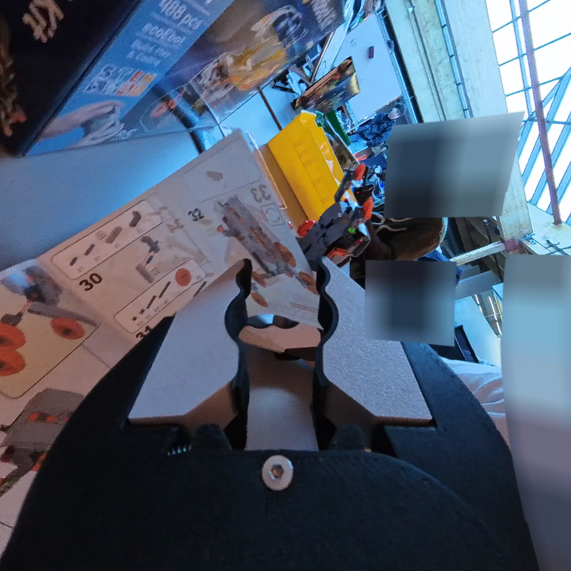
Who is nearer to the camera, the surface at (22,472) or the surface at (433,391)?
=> surface at (433,391)
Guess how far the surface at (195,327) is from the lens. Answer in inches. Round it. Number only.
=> 4
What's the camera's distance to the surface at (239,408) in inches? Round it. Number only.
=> 3
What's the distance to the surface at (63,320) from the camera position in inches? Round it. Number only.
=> 6
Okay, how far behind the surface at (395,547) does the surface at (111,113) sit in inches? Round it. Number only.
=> 6
